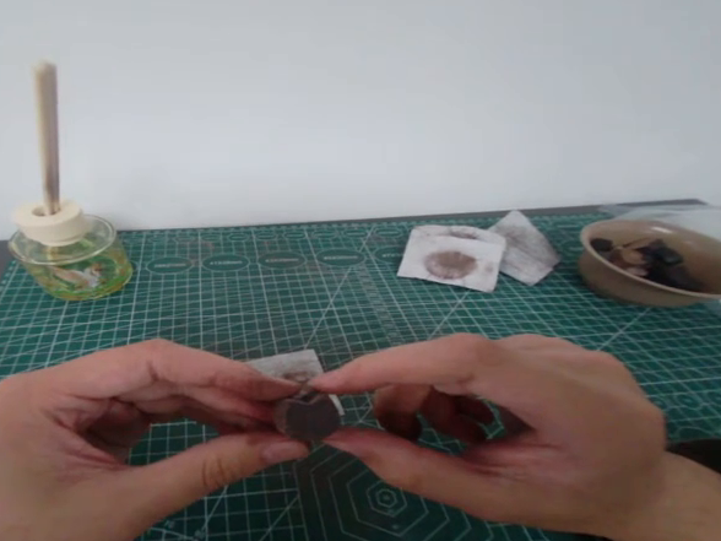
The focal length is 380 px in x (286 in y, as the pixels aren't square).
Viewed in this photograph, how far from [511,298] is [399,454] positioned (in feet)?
0.803

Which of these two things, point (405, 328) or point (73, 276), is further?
point (405, 328)

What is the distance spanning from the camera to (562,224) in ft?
1.483

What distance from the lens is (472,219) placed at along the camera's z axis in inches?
17.19

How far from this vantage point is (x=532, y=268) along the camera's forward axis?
35.7 cm

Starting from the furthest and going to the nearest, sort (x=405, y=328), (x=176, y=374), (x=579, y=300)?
1. (x=579, y=300)
2. (x=405, y=328)
3. (x=176, y=374)

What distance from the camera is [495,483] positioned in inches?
5.04

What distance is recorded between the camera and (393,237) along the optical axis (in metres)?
0.384

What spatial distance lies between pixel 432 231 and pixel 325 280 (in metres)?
0.116

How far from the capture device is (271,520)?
159mm

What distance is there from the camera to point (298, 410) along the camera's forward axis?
116 mm

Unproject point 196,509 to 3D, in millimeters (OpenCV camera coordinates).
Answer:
(-76, 154, 153)

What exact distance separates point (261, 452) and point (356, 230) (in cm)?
30.3

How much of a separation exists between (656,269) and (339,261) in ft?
0.812

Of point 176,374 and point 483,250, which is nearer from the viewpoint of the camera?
point 176,374

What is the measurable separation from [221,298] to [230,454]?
188 mm

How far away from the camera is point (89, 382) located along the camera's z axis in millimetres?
99

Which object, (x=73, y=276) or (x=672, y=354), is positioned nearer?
(x=73, y=276)

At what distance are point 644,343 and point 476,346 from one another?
0.259 meters

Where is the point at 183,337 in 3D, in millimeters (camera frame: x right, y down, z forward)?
(-121, 60, 238)

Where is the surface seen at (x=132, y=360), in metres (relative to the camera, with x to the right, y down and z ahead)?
(-0.072, 0.038, 0.106)

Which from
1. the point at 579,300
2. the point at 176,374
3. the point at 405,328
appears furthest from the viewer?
the point at 579,300

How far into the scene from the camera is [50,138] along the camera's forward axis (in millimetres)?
172
